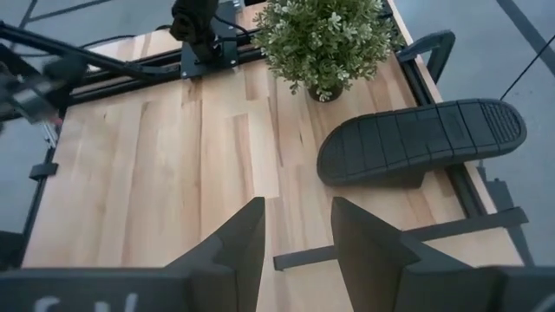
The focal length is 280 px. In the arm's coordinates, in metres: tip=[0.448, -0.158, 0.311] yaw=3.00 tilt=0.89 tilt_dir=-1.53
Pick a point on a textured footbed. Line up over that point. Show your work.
Textured footbed: at (384, 144)
Going straight down, the gripper lands at: (324, 262)
Offset right in the picture: about 0.091 m
Offset up in the picture: about 0.175 m
Picture right, in the arm's axes = (cos(yaw), sin(yaw)) = (cos(3.00), sin(3.00)) = (-0.990, 0.141)
Picture up, in the arm's axes = (-sin(yaw), cos(yaw)) = (-0.141, -0.990)
Move = offset right * picture right + offset up * picture up = 0.091 * (-0.990, 0.141) + 0.175 * (-0.141, -0.990) = (-0.115, -0.160) m
Goal = tip + move = (0.448, -0.158) + (-0.115, -0.160) = (0.333, -0.318) m
Distance to move = sqrt((-0.115)^2 + (-0.160)^2) = 0.197 m
Lined up already (within 0.02 m)? 0.197 >= 0.02, so no
